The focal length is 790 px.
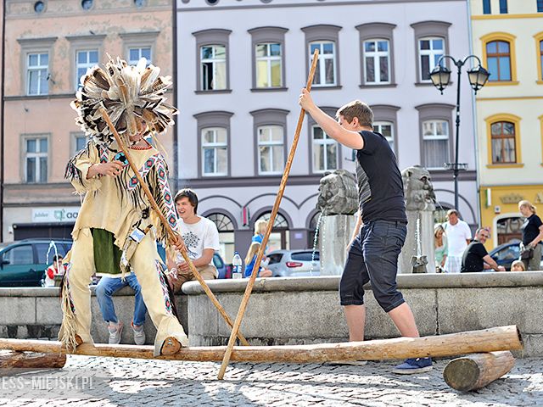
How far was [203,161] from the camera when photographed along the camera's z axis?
96.6ft

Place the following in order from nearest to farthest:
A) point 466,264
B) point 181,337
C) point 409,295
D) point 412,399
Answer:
point 412,399 → point 181,337 → point 409,295 → point 466,264

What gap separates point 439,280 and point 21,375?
3.16 m

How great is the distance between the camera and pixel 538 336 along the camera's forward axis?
5.97 m

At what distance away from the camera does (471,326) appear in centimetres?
597

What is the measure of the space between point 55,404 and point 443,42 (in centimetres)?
2723

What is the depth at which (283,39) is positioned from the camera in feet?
98.2

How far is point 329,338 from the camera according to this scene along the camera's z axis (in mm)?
6157

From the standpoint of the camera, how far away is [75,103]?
5774 millimetres

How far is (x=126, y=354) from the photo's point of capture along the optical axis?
526 centimetres

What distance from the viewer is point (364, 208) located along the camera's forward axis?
5.48 meters

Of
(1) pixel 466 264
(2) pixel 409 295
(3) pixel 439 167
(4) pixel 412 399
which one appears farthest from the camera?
(3) pixel 439 167

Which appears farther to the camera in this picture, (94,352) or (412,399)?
(94,352)

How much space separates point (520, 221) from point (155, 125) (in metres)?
24.7

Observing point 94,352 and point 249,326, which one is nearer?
point 94,352

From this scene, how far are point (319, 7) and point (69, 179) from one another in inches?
1009

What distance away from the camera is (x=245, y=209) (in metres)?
28.8

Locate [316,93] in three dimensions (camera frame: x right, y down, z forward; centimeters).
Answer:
(169, -410, 2958)

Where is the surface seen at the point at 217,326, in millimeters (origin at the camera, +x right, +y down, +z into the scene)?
(-445, 1012, 6521)

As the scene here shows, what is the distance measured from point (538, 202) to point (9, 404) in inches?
1035

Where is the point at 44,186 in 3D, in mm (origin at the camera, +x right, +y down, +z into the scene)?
(-8563, -624, 29710)

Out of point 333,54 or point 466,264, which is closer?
point 466,264

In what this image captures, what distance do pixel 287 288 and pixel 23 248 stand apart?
13842 millimetres
